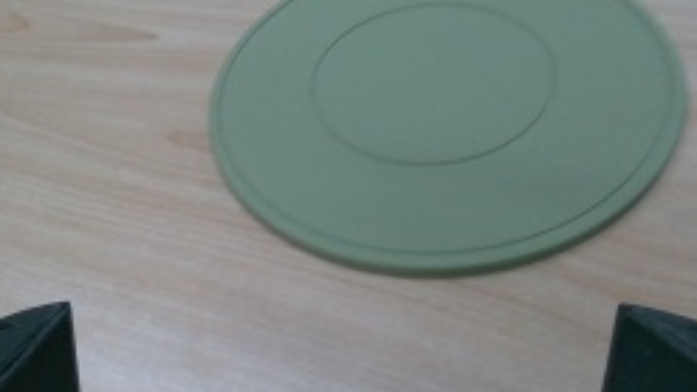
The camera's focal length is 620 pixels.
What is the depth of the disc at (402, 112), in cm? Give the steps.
Physical size ≈ 15.5 cm
Edges: (213, 112), (684, 112)
Apparent size = 684 - 213 = 471 px
Distance from the camera = focal length * physical size / apparent size = 620 * 15.5 / 471 = 20.4 cm
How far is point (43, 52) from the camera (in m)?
0.276
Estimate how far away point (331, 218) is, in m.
0.192
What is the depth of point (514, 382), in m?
0.159
